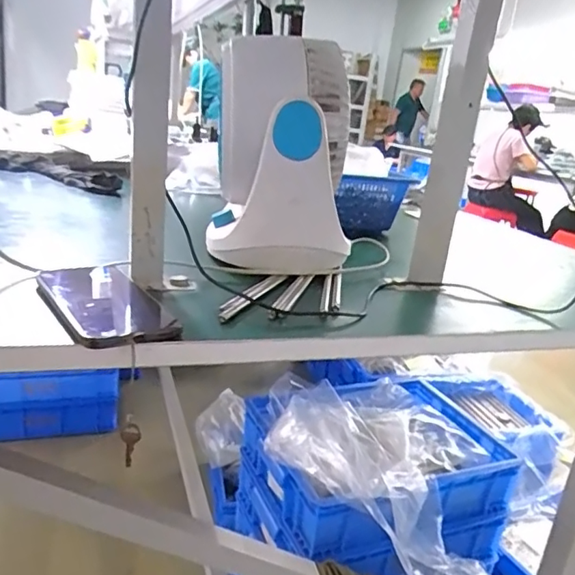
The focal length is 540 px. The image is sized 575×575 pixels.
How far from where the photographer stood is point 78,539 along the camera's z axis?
101.5 cm

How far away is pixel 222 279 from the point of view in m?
0.589

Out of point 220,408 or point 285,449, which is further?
point 220,408

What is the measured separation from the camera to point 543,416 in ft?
4.866

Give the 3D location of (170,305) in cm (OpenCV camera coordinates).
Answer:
(-10.7, 1.7, 49.8)

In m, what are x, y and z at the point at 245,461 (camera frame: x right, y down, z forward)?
(-0.077, 0.319, 0.995)

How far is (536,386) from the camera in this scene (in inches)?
79.60

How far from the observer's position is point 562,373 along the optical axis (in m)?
1.990

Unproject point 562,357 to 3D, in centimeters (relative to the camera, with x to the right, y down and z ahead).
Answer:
(98.4, 25.0, 194.8)

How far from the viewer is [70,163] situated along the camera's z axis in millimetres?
1213

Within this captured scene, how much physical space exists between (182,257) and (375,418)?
59.6 cm

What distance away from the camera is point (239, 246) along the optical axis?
2.046 feet

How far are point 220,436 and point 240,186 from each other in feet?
3.024

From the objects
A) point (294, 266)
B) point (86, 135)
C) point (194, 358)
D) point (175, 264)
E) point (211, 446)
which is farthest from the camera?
point (86, 135)

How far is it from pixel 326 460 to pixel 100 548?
502mm

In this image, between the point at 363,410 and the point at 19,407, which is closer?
the point at 363,410

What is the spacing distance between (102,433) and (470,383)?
108.0 centimetres

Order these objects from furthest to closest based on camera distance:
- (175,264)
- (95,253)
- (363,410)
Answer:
(363,410) > (95,253) > (175,264)

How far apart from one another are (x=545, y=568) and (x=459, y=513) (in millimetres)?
142

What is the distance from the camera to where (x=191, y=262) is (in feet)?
1.838

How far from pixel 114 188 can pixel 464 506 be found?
2.768 feet

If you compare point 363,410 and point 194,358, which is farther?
point 363,410

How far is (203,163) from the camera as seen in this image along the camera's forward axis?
1.220 m
